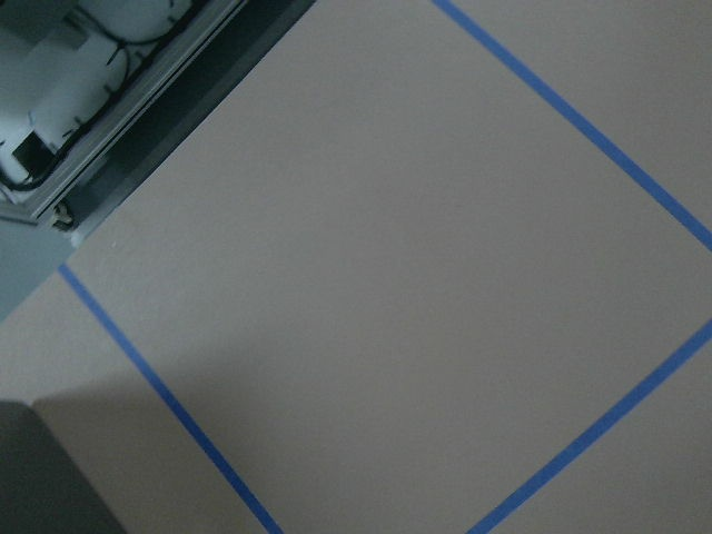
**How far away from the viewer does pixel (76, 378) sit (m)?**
The camera is 0.456 metres from pixel (76, 378).

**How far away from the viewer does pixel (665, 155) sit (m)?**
The camera is 0.388 metres from pixel (665, 155).

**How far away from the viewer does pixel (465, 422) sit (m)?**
The camera is 0.402 metres from pixel (465, 422).

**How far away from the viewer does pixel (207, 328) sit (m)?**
The camera is 0.440 metres from pixel (207, 328).

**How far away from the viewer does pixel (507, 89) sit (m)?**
The camera is 0.410 metres from pixel (507, 89).

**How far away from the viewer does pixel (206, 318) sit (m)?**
The camera is 0.441 metres from pixel (206, 318).

